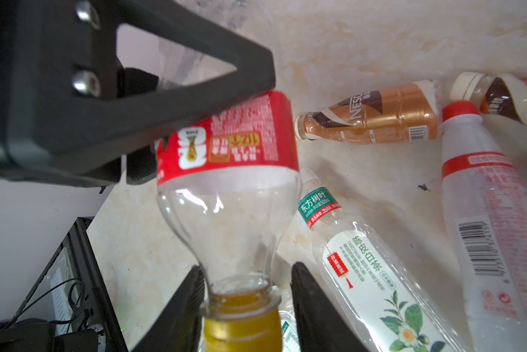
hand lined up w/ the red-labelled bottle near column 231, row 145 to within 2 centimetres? nope
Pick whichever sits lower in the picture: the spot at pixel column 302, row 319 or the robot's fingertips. the spot at pixel column 302, row 319
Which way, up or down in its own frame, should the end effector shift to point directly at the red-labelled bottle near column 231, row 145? up
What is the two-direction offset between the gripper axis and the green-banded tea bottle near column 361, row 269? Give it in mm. right by 101 millimetres; down by 77 millimetres
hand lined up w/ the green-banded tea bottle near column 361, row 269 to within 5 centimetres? nope
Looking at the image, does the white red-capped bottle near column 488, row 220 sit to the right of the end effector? yep
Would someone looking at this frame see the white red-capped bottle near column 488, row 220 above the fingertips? yep
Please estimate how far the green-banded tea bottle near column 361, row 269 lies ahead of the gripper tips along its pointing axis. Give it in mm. 58 millimetres
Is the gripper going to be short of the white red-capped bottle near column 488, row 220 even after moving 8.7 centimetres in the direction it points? nope
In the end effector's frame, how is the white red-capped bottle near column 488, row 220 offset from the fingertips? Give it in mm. right by 181 millimetres; down by 24 millimetres; forward by 55 millimetres
